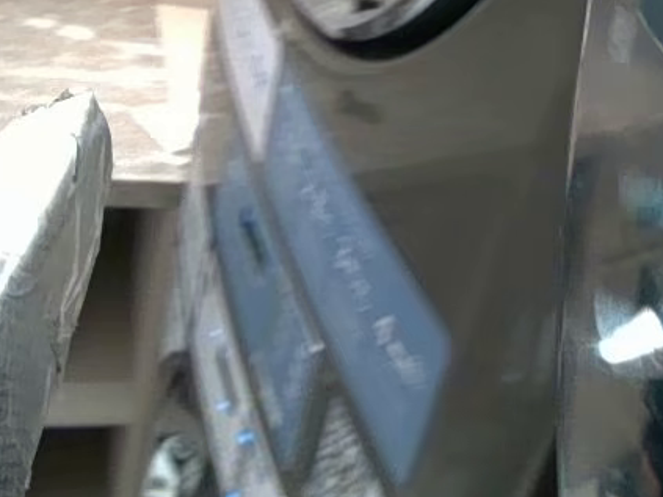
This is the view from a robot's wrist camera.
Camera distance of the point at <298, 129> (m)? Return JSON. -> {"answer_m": 0.633}
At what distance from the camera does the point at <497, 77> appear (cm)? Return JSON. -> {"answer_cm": 41.0}
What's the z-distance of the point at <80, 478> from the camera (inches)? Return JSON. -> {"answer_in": 66.9}
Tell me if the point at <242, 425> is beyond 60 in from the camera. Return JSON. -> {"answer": false}
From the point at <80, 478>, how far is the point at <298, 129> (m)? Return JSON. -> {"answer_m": 1.210}
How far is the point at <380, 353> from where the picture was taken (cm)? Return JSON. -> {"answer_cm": 51.9}
